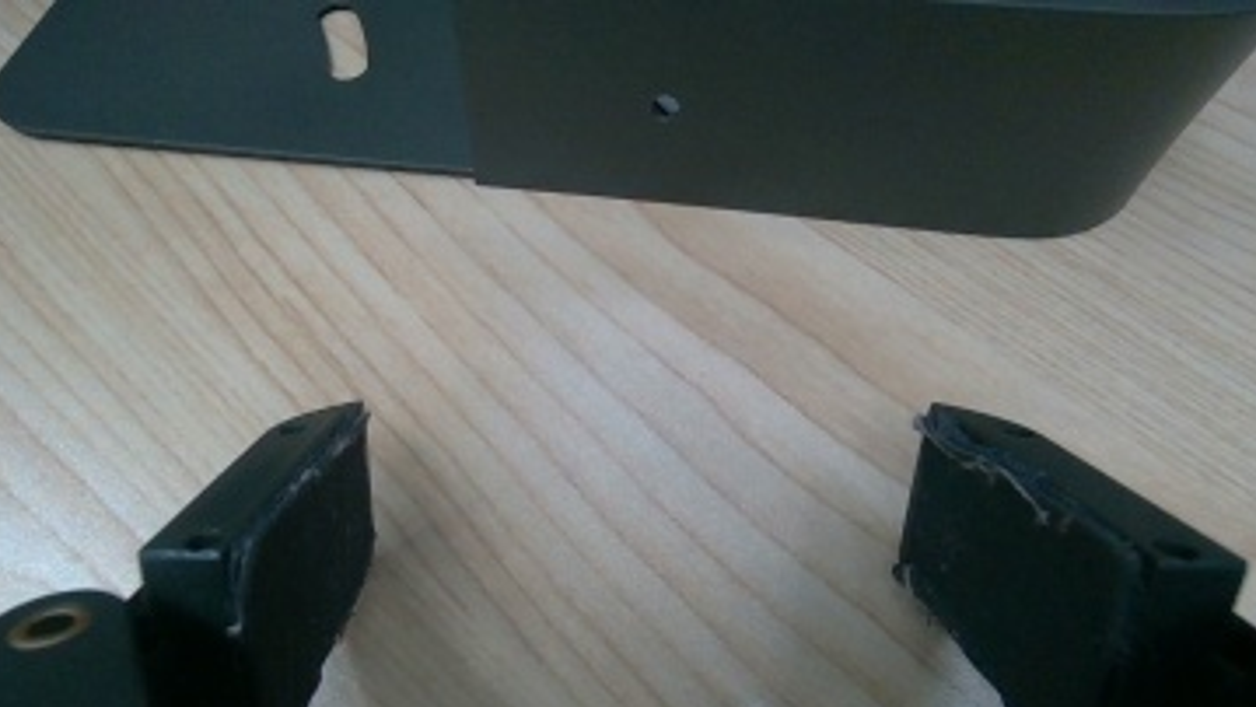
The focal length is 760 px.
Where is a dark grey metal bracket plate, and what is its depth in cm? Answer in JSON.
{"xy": [802, 106], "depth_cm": 11.5}
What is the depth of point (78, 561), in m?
0.105
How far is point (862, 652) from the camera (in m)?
0.098
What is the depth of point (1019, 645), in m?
0.069
